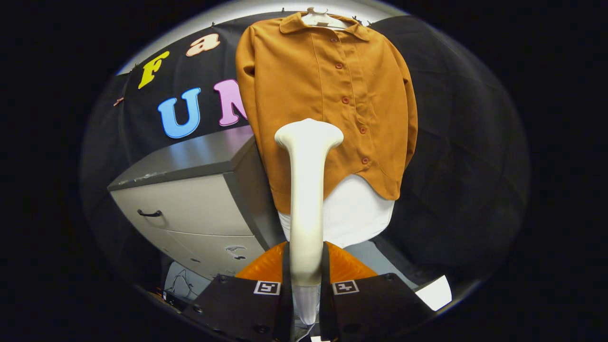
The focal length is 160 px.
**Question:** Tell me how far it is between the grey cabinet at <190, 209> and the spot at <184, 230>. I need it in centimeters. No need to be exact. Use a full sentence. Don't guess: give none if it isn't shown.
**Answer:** Going straight from the grey cabinet at <190, 209> to the spot at <184, 230> covers 13 cm.

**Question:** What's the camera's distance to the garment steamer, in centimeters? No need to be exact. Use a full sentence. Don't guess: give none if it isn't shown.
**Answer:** Looking through the camera, the garment steamer is about 14 cm away.

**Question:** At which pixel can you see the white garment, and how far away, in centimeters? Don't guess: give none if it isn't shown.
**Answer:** <356, 213>, 41 cm

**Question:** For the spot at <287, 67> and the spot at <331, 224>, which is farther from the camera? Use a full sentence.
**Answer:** Comparing how far the spot at <287, 67> and the spot at <331, 224> are from the camera, the farther is the spot at <331, 224>.

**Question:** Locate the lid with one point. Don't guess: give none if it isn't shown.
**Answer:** none

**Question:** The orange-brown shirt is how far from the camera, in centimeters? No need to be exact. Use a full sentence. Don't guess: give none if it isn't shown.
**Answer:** Relative to the camera, the orange-brown shirt sits at a depth of 29 cm.

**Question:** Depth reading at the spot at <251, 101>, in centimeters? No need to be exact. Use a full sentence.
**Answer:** The distance between the camera and the spot at <251, 101> comes out to 27 cm.

